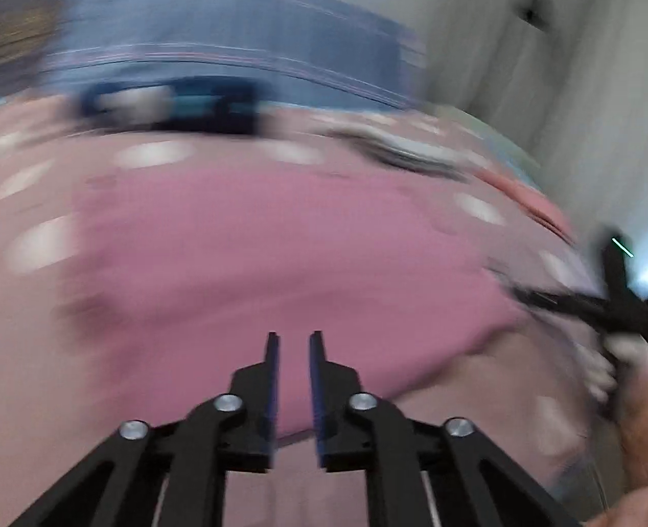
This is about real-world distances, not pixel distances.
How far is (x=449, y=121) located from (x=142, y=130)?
1036 millimetres

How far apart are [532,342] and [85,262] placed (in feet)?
1.488

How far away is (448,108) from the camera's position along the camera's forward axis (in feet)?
4.313

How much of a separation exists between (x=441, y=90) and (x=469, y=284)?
5.086 feet

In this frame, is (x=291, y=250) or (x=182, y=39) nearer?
(x=291, y=250)

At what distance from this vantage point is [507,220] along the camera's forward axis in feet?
1.657

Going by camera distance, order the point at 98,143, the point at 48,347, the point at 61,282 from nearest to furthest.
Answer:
1. the point at 48,347
2. the point at 61,282
3. the point at 98,143

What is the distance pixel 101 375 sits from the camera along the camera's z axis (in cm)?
14.6

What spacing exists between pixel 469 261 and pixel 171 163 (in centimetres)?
39.3

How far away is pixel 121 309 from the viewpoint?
18.2cm

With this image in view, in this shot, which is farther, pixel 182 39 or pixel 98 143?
pixel 182 39

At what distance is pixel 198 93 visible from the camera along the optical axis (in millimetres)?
396

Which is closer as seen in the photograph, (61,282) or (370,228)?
(61,282)

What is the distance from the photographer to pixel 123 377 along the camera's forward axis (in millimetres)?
150

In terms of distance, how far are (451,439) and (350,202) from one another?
0.340 metres

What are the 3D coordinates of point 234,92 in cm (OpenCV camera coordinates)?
(-12.9, -25.7, 40.7)

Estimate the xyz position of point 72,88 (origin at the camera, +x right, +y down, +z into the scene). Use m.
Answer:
(-0.733, -0.529, 0.597)

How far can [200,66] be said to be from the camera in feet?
2.611

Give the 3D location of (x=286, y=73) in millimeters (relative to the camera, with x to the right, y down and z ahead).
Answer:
(-116, -657, 943)

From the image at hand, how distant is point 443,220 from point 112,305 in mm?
422

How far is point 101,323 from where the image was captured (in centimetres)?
17.0

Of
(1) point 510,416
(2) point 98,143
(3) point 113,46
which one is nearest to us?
(1) point 510,416

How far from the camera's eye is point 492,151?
0.946 meters
